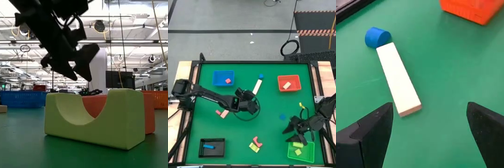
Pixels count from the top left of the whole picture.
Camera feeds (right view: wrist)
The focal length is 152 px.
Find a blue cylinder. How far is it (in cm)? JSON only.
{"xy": [377, 37], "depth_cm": 25.0}
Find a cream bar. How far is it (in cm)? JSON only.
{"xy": [398, 79], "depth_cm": 21.0}
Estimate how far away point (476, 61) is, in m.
0.224
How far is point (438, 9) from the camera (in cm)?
29.8
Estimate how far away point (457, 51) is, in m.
0.238
